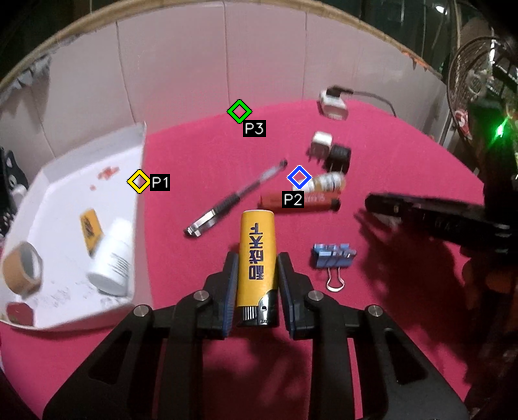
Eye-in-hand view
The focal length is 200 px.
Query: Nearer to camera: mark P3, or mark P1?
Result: Mark P1 sits closer.
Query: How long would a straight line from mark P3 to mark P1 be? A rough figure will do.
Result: Roughly 11 inches in a straight line.
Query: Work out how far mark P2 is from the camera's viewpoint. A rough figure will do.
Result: About 9 inches.
